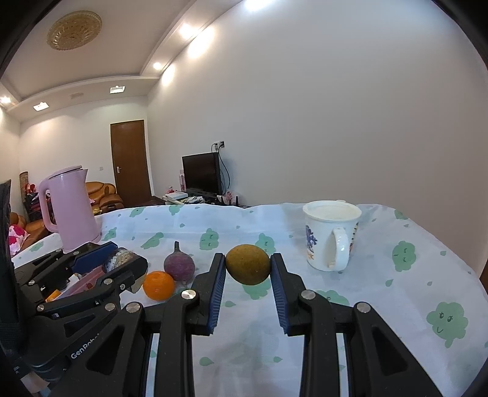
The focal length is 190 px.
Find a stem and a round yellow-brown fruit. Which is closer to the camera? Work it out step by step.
Stem: pixel (177, 246), depth ≈ 28.5 cm
Round yellow-brown fruit: pixel (248, 268), depth ≈ 10.9 cm
Depths: 10.9 < 28.5
Closer: round yellow-brown fruit
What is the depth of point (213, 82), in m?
1.727
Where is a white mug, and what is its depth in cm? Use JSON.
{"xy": [331, 234], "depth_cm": 24.7}
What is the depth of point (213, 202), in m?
1.873
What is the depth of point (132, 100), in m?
3.327
